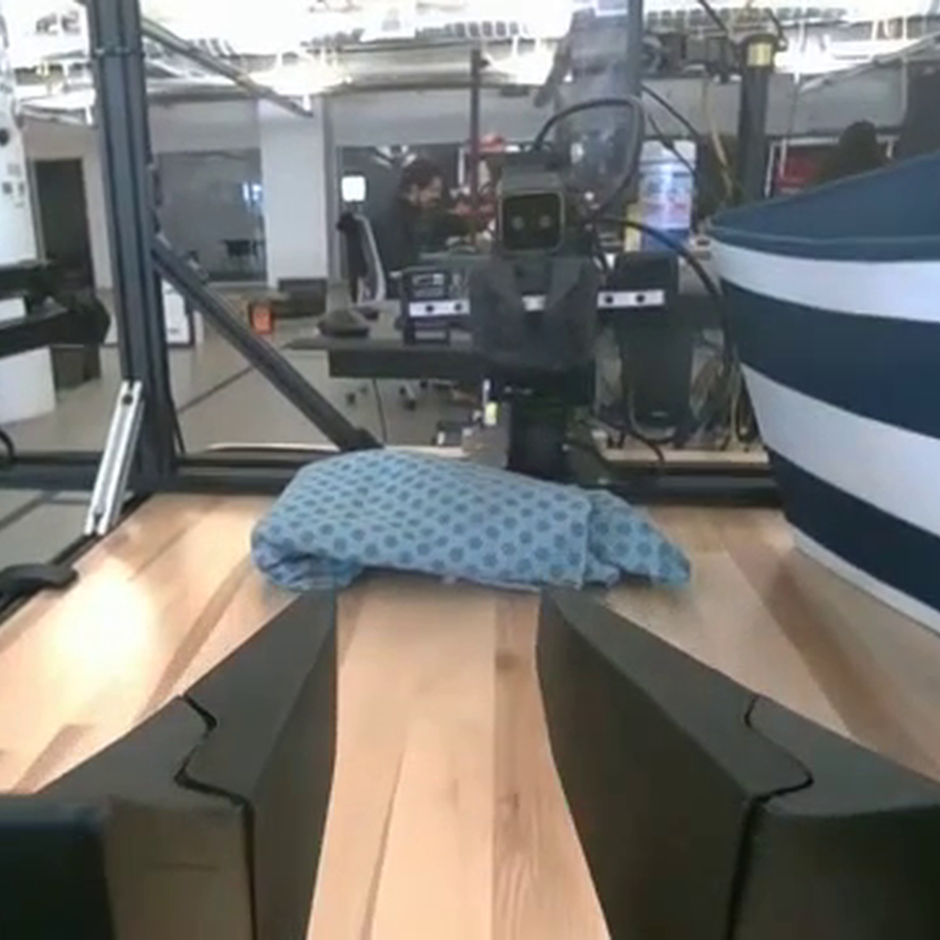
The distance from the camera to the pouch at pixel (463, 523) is 58.7 cm.
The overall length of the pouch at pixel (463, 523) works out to 27.1 cm.
